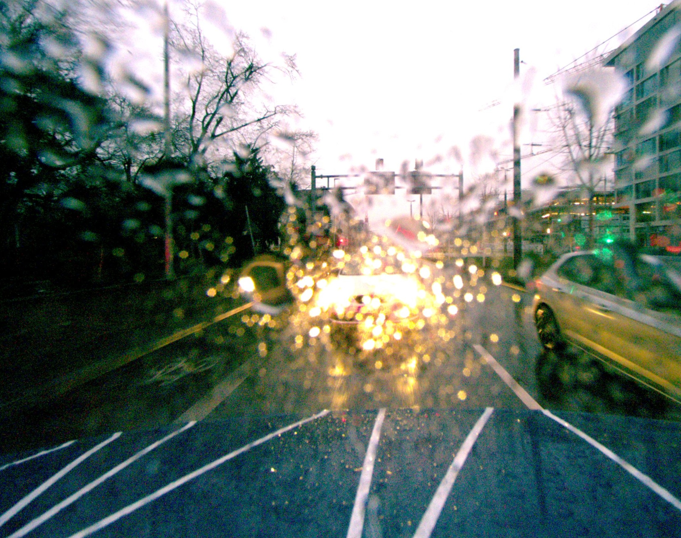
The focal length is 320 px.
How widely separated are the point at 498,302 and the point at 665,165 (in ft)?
174

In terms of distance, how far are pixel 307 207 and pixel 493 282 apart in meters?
22.7

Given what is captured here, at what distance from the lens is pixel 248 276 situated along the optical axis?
11.3 metres

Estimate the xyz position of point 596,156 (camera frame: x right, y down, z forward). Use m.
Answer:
(7.15, -3.12, 7.71)

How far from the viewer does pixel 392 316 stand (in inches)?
228

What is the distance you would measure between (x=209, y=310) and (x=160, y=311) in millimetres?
1657

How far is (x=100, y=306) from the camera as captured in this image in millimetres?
5828

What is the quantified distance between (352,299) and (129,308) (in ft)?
13.3

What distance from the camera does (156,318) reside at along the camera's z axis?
23.2 feet

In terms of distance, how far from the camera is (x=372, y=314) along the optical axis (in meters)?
5.82

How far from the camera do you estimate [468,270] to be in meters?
17.2

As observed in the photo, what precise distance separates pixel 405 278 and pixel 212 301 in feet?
17.7

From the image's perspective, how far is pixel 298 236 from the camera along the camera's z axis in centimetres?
2949

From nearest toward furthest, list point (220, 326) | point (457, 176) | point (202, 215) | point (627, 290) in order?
1. point (627, 290)
2. point (220, 326)
3. point (202, 215)
4. point (457, 176)

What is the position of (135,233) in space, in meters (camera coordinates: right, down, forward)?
(-6.32, -1.17, 11.00)

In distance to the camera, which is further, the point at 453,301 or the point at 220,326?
the point at 453,301

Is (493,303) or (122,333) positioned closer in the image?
(122,333)

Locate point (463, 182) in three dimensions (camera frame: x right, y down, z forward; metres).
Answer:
(9.29, -6.48, 22.22)

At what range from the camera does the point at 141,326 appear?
265 inches

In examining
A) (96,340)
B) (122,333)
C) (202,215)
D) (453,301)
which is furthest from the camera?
(202,215)

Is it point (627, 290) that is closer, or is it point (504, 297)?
point (627, 290)

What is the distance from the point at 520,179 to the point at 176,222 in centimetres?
1552

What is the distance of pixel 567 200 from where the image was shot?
25950 millimetres
